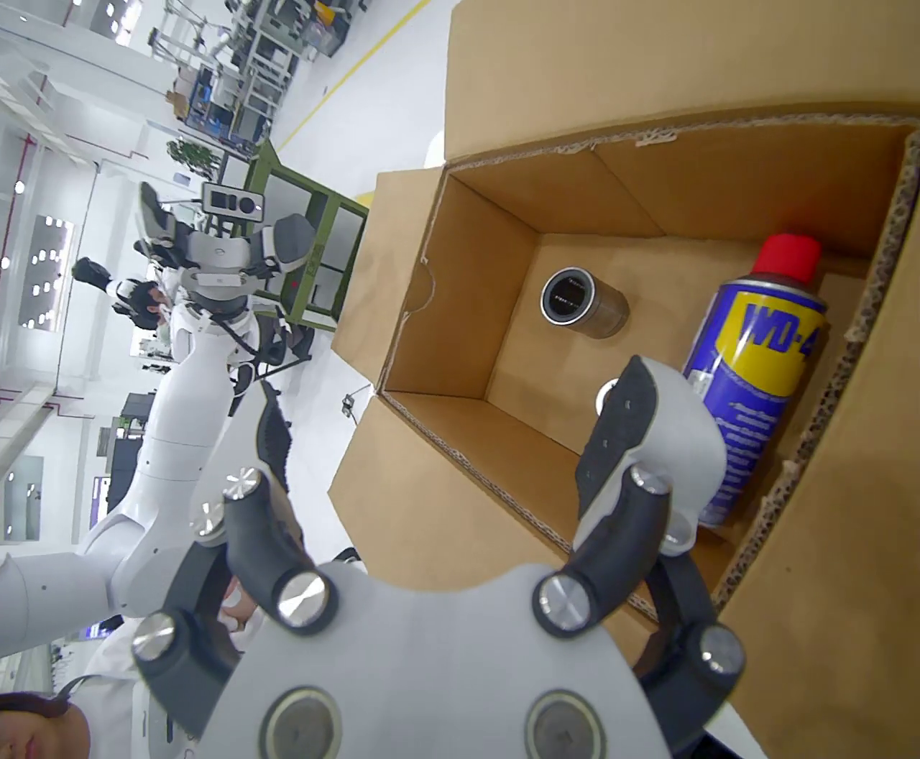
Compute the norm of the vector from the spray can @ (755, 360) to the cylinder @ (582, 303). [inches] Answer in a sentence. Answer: In the real scene, the spray can @ (755, 360) and the cylinder @ (582, 303) are separated by 4.9 in, point to point.
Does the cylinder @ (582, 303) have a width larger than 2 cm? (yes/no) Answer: yes
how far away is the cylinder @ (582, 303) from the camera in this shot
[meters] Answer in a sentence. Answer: In camera coordinates, the cylinder @ (582, 303) has a depth of 0.283 m.
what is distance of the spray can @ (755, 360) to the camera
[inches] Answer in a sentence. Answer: The spray can @ (755, 360) is at a depth of 7.6 in.
